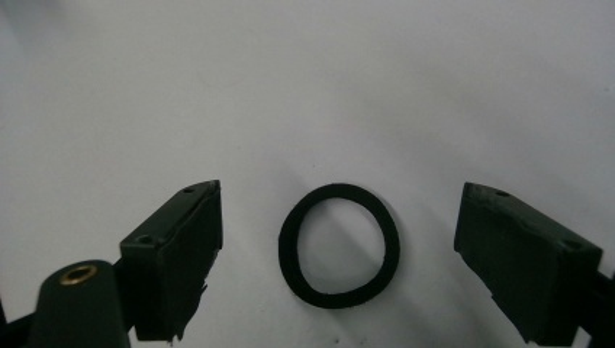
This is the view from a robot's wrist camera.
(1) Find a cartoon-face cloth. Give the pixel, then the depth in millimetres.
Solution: I can't spot any cartoon-face cloth.
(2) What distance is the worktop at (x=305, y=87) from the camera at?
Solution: I'd estimate 150 millimeters.
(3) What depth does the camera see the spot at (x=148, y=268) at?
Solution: It's about 62 millimeters away.
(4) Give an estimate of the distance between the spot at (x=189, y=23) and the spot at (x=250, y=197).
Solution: Estimated: 122 millimeters.
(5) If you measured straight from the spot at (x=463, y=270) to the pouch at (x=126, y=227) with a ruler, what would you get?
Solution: I can't spot any pouch.
